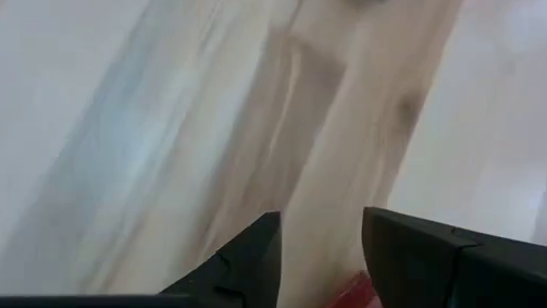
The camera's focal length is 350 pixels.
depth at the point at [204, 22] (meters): 0.156
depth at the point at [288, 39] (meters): 0.167
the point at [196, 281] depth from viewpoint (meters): 0.065
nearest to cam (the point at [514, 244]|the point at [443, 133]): point at [514, 244]
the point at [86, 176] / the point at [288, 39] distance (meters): 0.104
